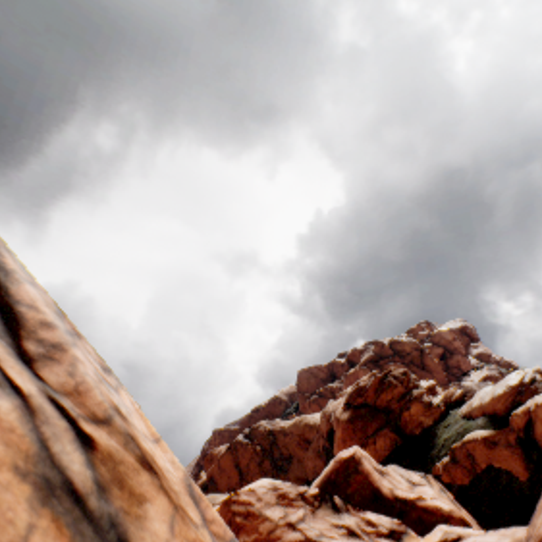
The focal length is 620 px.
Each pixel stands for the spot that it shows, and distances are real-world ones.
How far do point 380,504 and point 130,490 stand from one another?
64.3 feet

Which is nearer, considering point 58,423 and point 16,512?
point 16,512

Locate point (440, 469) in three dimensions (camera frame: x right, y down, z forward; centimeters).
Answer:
(1395, 1635, 4965)

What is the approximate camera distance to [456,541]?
19.0 meters

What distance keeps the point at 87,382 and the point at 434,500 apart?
2091 cm

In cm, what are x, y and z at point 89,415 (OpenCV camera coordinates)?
(-272, 221, 939)

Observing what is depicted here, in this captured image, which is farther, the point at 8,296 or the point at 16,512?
the point at 8,296

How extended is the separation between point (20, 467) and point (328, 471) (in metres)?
21.6

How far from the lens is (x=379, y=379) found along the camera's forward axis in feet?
212

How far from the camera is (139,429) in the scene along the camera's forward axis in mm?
10986

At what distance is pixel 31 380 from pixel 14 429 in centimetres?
134

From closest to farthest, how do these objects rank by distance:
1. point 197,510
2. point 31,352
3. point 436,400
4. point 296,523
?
point 31,352, point 197,510, point 296,523, point 436,400

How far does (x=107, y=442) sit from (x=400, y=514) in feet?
65.4

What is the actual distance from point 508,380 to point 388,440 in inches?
599

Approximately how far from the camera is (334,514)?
921 inches

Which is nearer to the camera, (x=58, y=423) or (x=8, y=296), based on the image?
(x=58, y=423)

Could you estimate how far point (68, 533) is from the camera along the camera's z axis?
7.03 meters

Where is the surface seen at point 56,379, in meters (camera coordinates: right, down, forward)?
(-3.20, 1.65, 9.38)

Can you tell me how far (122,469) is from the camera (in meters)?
8.91

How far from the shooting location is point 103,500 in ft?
26.3

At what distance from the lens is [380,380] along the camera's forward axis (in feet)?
213

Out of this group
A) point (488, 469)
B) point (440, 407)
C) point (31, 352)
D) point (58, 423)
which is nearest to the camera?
point (58, 423)

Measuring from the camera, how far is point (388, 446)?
6123 centimetres
